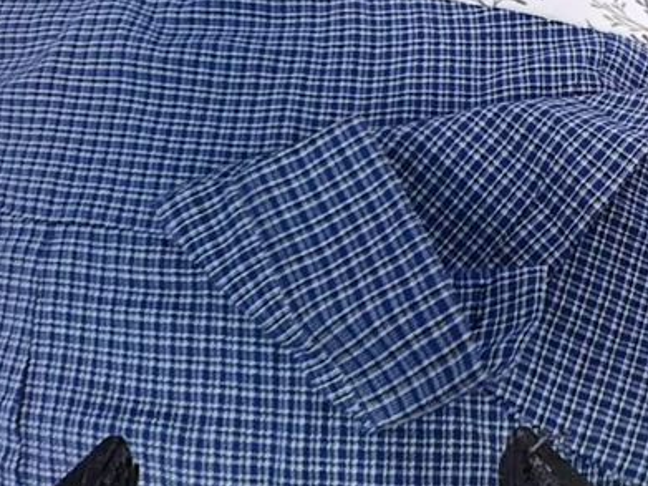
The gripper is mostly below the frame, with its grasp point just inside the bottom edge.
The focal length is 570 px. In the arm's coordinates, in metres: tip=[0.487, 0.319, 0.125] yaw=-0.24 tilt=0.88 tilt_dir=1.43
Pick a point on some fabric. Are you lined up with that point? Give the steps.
Fabric: at (297, 228)
Spot straight below the gripper: (353, 441)
Gap right in the image: about -0.015 m
Gap up in the image: about 0.074 m
Image right, in the arm's axes = (cos(yaw), sin(yaw)) = (cos(-0.24), sin(-0.24)) = (0.971, -0.238)
Image up, in the arm's axes = (-sin(yaw), cos(yaw)) = (0.238, 0.971)
Move = gap right * image right + gap up * image up = -0.015 * (0.971, -0.238) + 0.074 * (0.238, 0.971) = (0.003, 0.075) m
Target = tip + move = (0.487, 0.319) + (0.003, 0.075) = (0.490, 0.394) m
Distance to move = sqrt(0.003^2 + 0.075^2) = 0.075 m
Lined up (within 0.02 m)? 0.075 >= 0.02, so no
